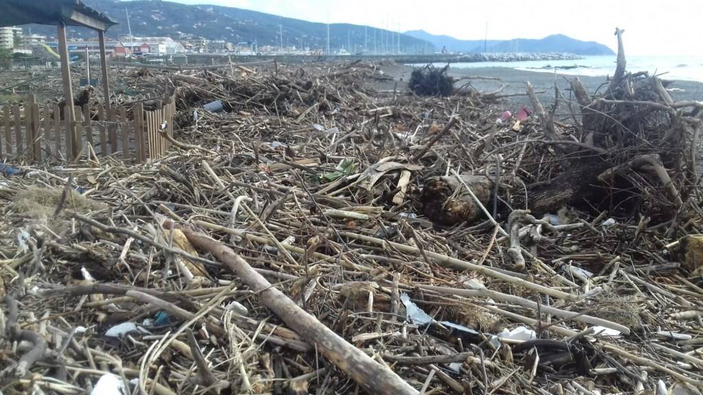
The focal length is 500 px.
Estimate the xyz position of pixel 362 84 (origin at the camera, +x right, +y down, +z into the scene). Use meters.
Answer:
(0.44, -4.70, 20.52)

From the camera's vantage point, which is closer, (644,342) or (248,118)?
(644,342)

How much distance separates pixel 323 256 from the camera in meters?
3.84

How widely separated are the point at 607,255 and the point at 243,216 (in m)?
3.42

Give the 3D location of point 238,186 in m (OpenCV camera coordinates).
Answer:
(-1.14, -0.11, 4.99)

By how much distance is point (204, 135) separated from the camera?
878 centimetres

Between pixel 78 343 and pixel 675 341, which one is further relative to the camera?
pixel 675 341

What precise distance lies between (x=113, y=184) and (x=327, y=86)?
9.76 m

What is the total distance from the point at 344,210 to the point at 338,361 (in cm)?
244

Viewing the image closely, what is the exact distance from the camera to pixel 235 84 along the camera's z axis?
500 inches

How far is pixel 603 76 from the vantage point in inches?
1185

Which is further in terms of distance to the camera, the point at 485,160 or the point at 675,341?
the point at 485,160

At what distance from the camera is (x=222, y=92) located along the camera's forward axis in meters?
12.2

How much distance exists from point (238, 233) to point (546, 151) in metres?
4.22

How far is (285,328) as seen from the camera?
2844 mm

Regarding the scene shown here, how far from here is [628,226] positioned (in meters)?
4.85

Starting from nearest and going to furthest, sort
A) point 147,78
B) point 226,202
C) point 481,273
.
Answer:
point 481,273 < point 226,202 < point 147,78

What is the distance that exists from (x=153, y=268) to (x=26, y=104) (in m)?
5.70

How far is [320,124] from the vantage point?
1023 centimetres

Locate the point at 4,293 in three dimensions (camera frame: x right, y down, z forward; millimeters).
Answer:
(-1955, 543, 2795)

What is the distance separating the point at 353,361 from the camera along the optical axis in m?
2.48

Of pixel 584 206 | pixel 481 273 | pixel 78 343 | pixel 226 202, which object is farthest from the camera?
pixel 584 206

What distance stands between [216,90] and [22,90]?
10.5m
